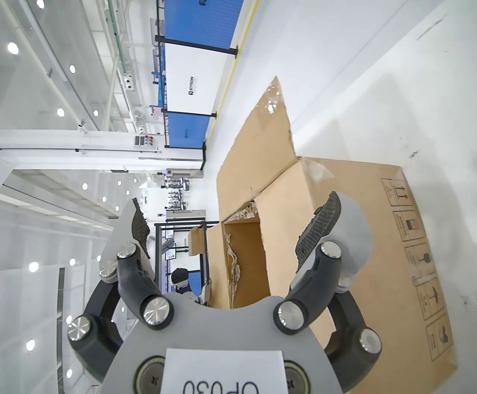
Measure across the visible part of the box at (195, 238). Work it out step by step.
Actual span: about 22.4 cm
Endpoints: (195, 227), (196, 254)
Apparent span = sqrt((196 - 195)^2 + (254 - 227)^2) = 27 px
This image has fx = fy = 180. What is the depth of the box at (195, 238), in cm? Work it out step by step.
Depth = focal length * actual span / apparent span = 180 * 22.4 / 27 = 149.3 cm
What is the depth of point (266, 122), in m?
0.22
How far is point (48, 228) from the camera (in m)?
3.90
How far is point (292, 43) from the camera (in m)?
1.34
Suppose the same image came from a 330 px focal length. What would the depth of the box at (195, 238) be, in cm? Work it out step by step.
Depth = focal length * actual span / apparent span = 330 * 22.4 / 27 = 273.8 cm
